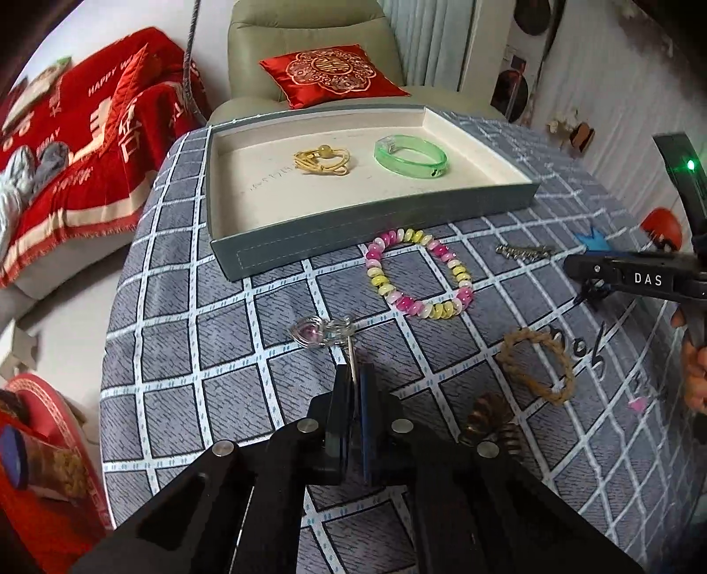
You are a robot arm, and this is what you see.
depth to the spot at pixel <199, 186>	21.5 cm
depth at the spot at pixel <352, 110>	27.8 cm
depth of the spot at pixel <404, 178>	23.0 cm
